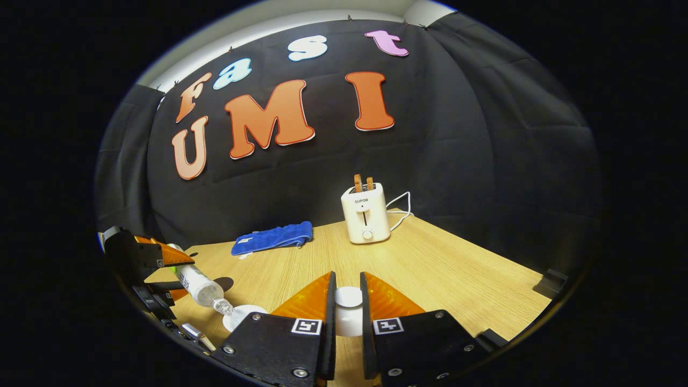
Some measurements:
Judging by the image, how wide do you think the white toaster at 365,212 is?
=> To grasp the white toaster at 365,212, the gripper must open about 0.110 m.
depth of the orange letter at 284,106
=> From the lens, the orange letter at 284,106 is about 0.554 m away.
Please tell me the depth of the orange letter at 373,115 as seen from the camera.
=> The orange letter at 373,115 lies at roughly 0.587 m from the camera.
